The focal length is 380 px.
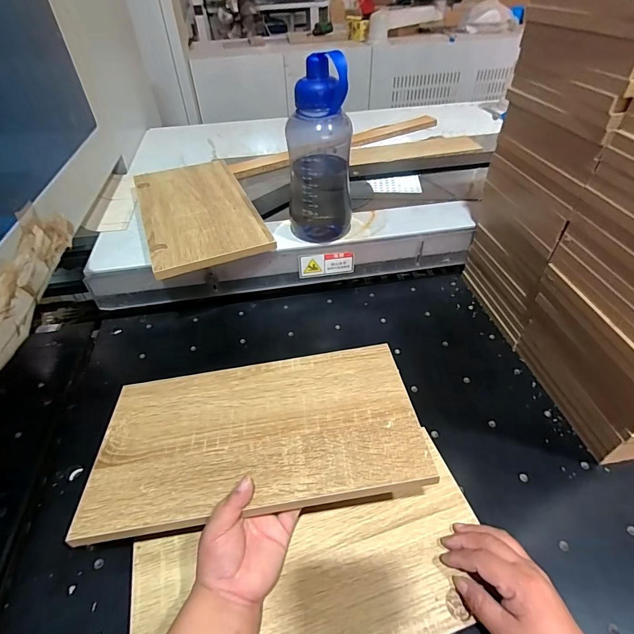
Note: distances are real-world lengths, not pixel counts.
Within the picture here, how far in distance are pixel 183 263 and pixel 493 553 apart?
54.0cm

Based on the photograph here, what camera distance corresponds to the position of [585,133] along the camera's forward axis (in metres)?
0.421

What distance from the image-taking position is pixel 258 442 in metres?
0.427

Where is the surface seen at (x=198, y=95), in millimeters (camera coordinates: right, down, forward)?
(-626, -1172, 2009)

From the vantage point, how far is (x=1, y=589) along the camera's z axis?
0.414 meters

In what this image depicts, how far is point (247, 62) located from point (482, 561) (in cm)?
227.7

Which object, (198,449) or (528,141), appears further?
(528,141)

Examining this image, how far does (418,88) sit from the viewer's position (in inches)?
90.97

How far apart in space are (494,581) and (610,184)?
1.352ft

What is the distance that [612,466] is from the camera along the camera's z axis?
0.475 m

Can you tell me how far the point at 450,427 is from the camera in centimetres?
51.8

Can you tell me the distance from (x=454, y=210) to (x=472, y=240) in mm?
74

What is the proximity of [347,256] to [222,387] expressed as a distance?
0.324 meters

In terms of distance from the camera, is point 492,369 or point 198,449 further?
point 492,369

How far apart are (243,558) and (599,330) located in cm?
45.5

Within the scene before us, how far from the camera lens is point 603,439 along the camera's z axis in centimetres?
46.2

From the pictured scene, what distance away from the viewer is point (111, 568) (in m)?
0.412

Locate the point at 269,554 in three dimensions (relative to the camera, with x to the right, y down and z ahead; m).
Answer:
(-0.045, 0.226, 0.363)

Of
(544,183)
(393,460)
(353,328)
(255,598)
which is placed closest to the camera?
(255,598)

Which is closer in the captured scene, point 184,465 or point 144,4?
point 184,465

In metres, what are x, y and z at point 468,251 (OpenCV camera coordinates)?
(0.284, -0.124, 0.713)

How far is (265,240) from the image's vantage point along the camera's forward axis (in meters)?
0.626

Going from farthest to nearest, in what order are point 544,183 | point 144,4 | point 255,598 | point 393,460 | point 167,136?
point 144,4 > point 167,136 > point 544,183 > point 393,460 > point 255,598
